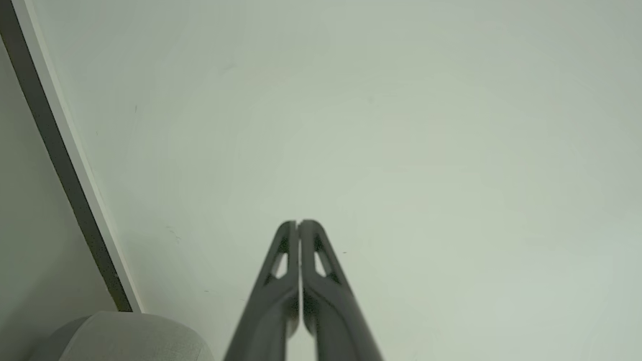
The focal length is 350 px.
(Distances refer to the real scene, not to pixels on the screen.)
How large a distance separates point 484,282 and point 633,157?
0.399 m

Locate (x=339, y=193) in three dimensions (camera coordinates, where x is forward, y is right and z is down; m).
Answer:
(0.733, 0.037, 0.026)

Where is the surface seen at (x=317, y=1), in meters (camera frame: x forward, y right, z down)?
(0.550, -0.007, -0.274)

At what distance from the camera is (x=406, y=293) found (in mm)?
901

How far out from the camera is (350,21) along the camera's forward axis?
1.865ft

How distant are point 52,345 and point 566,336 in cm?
127.9

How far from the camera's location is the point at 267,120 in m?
0.645

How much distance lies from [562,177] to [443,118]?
0.966 ft

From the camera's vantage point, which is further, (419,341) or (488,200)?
(419,341)

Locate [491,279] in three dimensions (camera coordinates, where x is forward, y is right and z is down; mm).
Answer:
(884, 419, 245)

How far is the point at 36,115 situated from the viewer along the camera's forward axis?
0.610 metres

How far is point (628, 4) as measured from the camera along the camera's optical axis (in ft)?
1.879

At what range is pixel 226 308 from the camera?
912 mm

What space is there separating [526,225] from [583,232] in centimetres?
13.9

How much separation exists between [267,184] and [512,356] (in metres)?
0.935

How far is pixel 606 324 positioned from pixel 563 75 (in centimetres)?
79.1

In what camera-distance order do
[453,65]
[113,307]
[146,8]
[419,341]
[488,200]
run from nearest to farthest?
1. [146,8]
2. [453,65]
3. [488,200]
4. [113,307]
5. [419,341]

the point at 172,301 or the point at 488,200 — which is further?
the point at 172,301

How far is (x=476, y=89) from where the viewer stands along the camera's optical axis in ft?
2.085

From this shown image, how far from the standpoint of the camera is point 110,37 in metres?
0.556

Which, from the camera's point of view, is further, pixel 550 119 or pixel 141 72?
pixel 550 119

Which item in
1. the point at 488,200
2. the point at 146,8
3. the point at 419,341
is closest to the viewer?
the point at 146,8

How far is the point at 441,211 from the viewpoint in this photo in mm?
768
